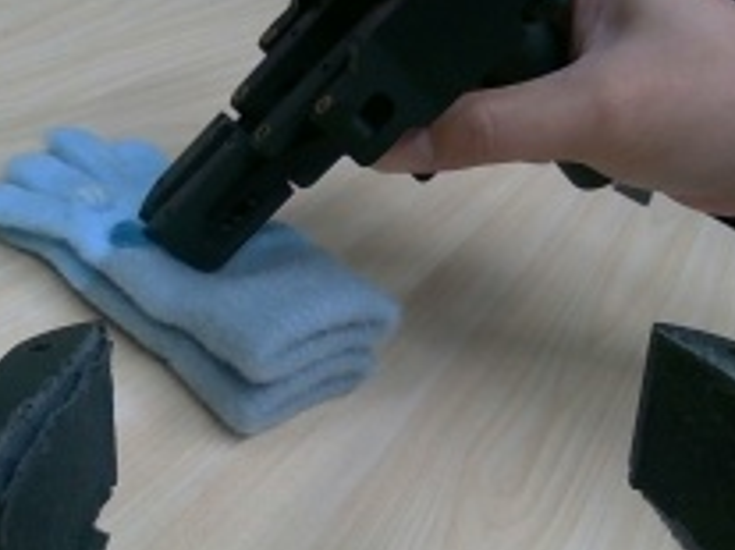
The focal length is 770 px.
the point at [484, 438] z-depth: 24.3 centimetres
camera range to the point at [97, 484]: 9.2 centimetres
nearest pick (the point at [239, 239], the point at [76, 452]): the point at [76, 452]
